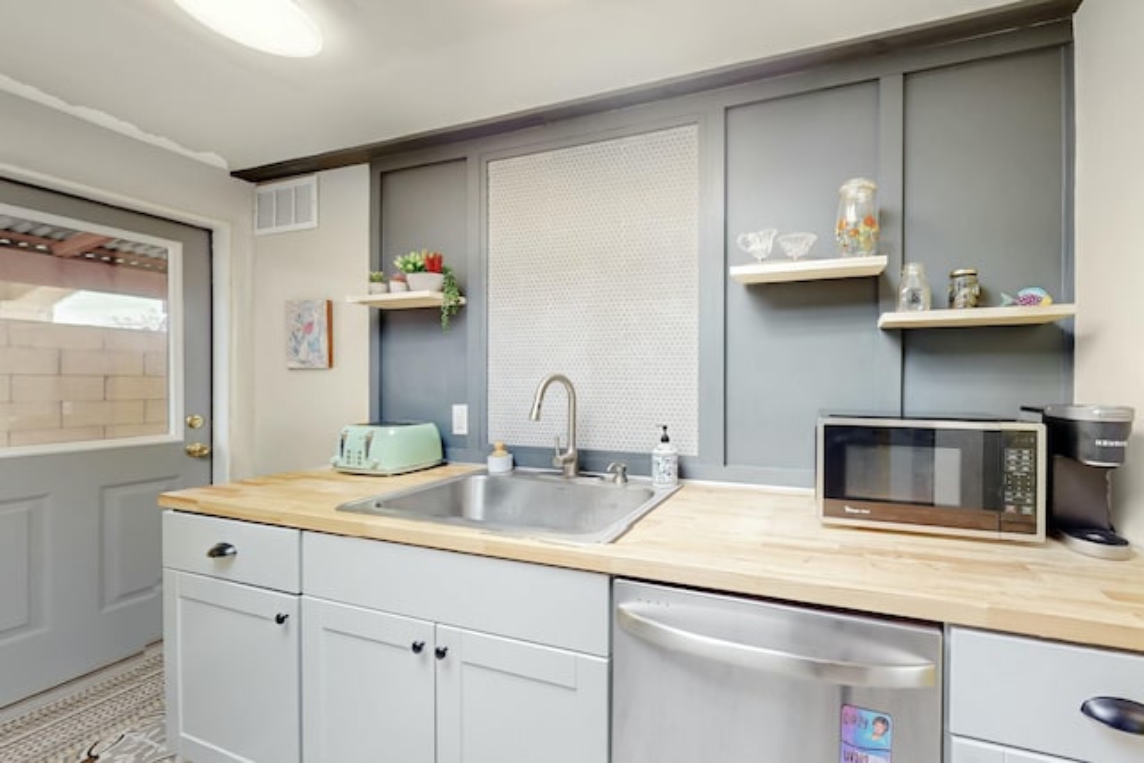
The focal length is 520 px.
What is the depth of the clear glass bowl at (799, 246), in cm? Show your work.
Edge pixels: (777, 240), (817, 240)
Real span ≈ 11.9 cm
Span in the image = 817 − 777 = 40 px
Distance from the camera = focal length × real span / span in the image = 520 × 11.9 / 40 = 154.7 cm
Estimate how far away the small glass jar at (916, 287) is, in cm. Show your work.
Edge pixels: (914, 262), (914, 311)
Real span ≈ 13.6 cm
Span in the image = 311 − 262 = 49 px
Distance from the camera = focal length × real span / span in the image = 520 × 13.6 / 49 = 144.3 cm
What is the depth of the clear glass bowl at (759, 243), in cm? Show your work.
Edge pixels: (735, 242), (775, 242)
Real span ≈ 11.9 cm
Span in the image = 775 − 735 = 40 px
Distance from the camera = focal length × real span / span in the image = 520 × 11.9 / 40 = 154.7 cm
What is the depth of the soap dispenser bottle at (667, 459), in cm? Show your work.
Edge pixels: (665, 424), (665, 487)
Real span ≈ 20.6 cm
Span in the image = 487 − 424 = 63 px
Distance from the camera = focal length × real span / span in the image = 520 × 20.6 / 63 = 170.0 cm
